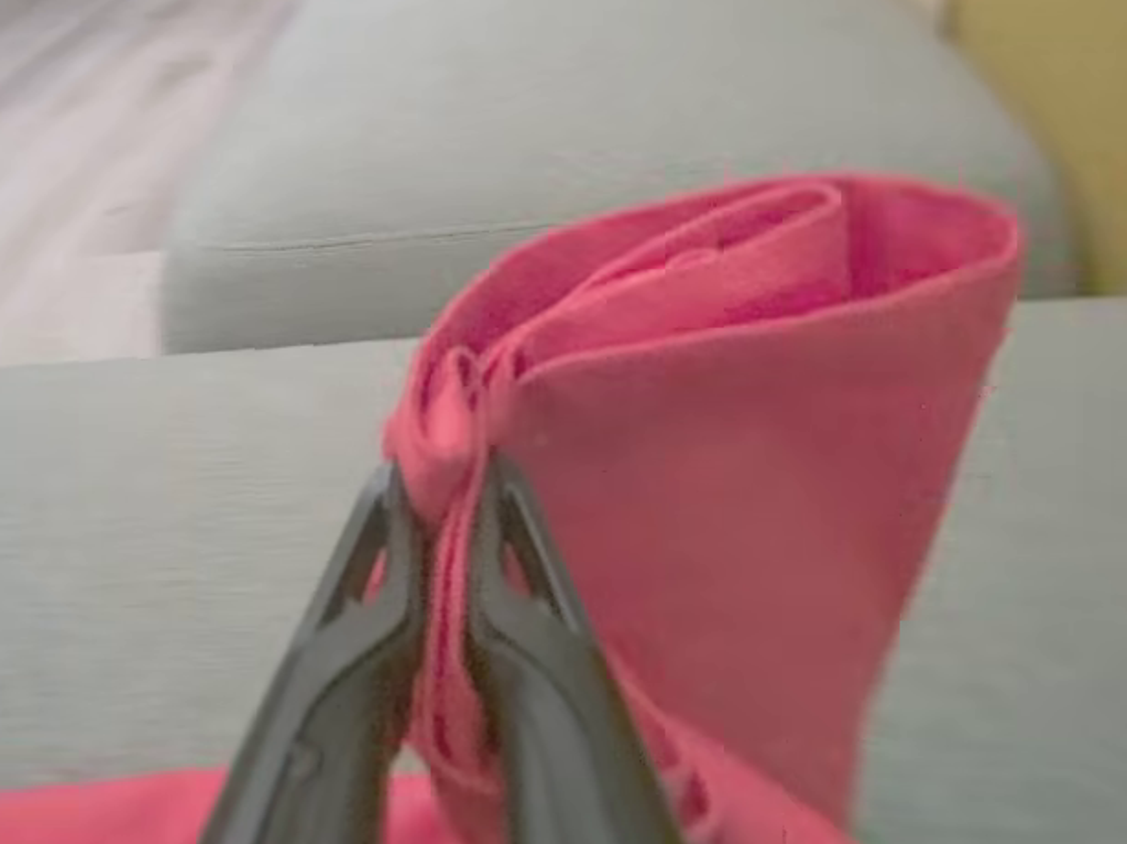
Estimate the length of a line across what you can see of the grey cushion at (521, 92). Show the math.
Physical size ≈ 50.1 cm
Opposite edges: (233, 111), (963, 63)
Size in the image = √((963 - 233)² + (111 - 63)²) = 732 px
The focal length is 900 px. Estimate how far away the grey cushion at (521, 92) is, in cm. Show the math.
Distance from the camera = focal length · physical size / size in the image = 900 · 50.1 / 732 = 61.6 cm
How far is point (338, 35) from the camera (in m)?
0.740
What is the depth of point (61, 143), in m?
1.684
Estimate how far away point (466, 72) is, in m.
0.617
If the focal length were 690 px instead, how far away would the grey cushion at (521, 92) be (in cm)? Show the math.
Distance from the camera = focal length · physical size / size in the image = 690 · 50.1 / 732 = 47.2 cm
